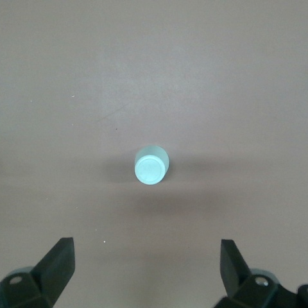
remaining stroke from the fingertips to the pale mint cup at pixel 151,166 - 29.2 centimetres
